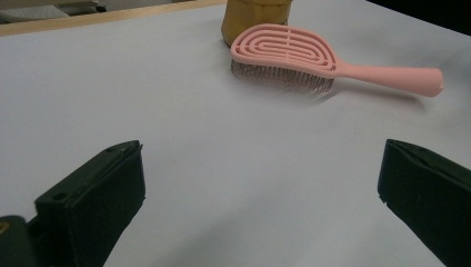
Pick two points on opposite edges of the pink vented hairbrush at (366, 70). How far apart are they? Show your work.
Actual size ≈ 21.9 cm
Opposite edges: (231, 45), (442, 84)
Size in pixels = √((442 − 231)² + (84 − 45)²) = 215 px
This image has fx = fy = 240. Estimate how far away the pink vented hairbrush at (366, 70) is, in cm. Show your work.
Distance = focal length × actual size / size in pixels = 240 × 21.9 / 215 = 24.4 cm
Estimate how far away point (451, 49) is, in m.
0.398
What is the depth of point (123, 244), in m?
0.129
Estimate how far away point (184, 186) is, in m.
0.159
